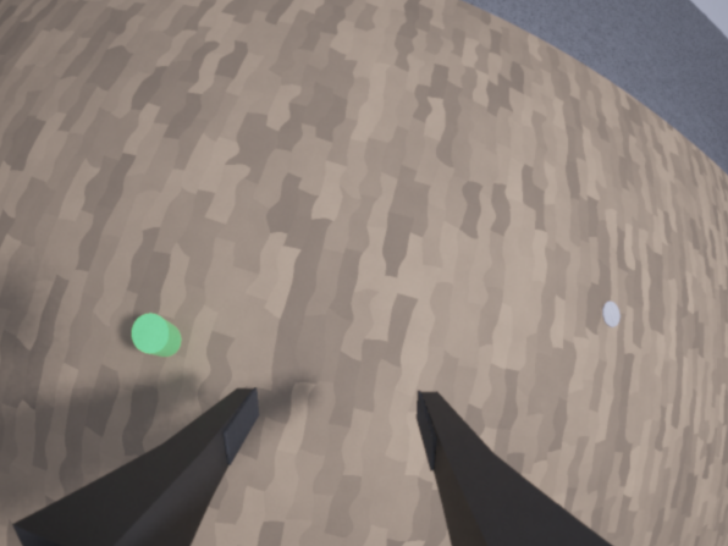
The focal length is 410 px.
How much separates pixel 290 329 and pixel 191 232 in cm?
8.3

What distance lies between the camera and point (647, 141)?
14.89 inches

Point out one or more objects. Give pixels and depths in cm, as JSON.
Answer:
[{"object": "cylinder", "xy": [155, 336], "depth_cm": 17.7}, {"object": "coin", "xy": [611, 314], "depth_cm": 29.1}]

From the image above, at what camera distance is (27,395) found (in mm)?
175

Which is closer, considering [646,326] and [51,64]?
[51,64]

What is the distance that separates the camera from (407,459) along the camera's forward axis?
0.224 metres

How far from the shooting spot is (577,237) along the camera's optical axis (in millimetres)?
302

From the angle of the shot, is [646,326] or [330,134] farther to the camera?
[646,326]

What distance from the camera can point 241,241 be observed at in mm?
233

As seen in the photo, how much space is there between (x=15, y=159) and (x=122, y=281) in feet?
0.441

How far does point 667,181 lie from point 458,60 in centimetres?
28.3

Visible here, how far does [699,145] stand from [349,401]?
257.8 centimetres

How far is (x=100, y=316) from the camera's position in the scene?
200 millimetres

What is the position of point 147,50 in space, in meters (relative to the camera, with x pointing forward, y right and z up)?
(0.248, -0.166, 0.170)

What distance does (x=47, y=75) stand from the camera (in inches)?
8.76

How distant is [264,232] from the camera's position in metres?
0.238

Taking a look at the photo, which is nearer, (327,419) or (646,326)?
(327,419)

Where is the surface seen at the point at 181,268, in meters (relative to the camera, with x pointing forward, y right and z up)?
(0.220, -0.106, 0.003)
